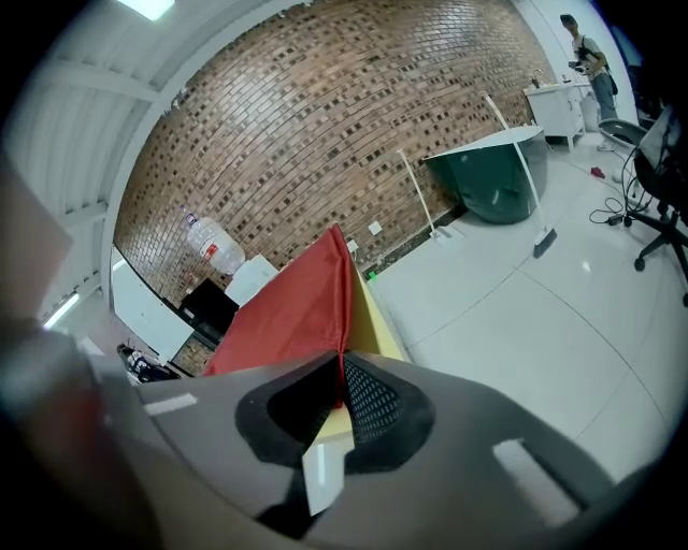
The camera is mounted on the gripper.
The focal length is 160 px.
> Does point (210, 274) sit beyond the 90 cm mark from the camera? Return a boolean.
true
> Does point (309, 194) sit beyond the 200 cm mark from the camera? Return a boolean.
false
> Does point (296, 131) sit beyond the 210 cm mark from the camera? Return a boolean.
false
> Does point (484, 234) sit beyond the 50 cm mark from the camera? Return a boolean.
true
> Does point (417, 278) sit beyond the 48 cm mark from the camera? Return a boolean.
true
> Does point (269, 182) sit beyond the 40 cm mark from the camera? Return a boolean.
true
